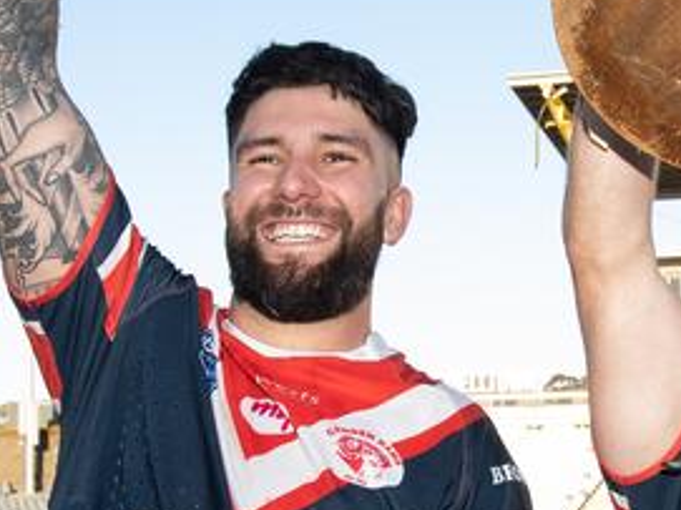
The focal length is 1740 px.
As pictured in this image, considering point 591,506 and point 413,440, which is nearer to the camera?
point 413,440

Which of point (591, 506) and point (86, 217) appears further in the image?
point (591, 506)

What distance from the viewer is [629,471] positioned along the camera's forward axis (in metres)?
3.28

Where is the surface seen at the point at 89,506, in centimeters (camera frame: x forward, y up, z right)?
(322, -45, -45)

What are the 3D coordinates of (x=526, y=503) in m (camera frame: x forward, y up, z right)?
(3.36, -0.48, 0.36)

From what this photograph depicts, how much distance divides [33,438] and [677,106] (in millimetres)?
46691

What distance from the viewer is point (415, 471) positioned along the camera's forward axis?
10.7 feet

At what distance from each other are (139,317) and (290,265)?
1.06ft

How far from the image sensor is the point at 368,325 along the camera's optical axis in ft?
11.4

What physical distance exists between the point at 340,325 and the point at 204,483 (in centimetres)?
42

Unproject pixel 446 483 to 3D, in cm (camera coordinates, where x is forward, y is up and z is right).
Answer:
(325, -42, 20)

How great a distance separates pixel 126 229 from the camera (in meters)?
3.53

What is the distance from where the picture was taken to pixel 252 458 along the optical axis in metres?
3.28

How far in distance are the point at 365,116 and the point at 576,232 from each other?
500 mm

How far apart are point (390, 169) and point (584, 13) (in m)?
0.95

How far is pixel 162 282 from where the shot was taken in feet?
11.5

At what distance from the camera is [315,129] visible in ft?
11.3

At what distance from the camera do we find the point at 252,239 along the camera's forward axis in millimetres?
3371

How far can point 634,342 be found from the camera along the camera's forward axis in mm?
3283

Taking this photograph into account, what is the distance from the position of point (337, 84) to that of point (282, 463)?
78 cm
